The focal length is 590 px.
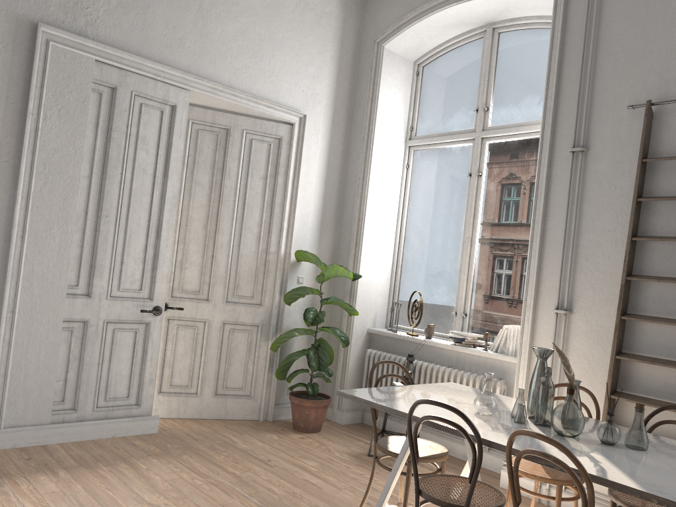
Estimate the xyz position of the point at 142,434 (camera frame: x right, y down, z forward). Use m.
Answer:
(-1.56, 1.40, 4.67)

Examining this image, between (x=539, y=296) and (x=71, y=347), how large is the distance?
347 cm

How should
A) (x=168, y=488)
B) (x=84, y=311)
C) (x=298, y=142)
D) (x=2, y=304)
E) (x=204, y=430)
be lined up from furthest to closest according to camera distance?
(x=298, y=142) > (x=204, y=430) > (x=84, y=311) > (x=2, y=304) > (x=168, y=488)

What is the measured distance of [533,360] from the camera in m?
4.30

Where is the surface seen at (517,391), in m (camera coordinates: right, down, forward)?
(1.34, 0.99, 4.36)

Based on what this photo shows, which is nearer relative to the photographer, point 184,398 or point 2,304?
point 2,304

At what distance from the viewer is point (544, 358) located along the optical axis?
3186 mm

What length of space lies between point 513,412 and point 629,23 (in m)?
2.81

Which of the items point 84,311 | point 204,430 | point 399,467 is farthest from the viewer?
point 204,430

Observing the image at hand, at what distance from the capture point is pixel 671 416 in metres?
3.60

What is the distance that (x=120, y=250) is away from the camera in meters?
4.54

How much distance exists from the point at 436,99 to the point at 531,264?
2275 mm

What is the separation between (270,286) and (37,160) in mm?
2245

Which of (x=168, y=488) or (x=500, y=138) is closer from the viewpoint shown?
(x=168, y=488)

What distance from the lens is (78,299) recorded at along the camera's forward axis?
433cm

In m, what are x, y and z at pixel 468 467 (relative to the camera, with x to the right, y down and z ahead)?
(0.83, 1.32, 3.72)

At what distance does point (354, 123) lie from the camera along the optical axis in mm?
6001

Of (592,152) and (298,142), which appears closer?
(592,152)

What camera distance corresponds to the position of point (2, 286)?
3.97m

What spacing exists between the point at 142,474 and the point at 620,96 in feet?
13.4

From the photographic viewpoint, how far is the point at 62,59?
13.6 ft

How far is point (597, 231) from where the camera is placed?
13.3ft

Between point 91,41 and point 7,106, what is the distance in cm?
76
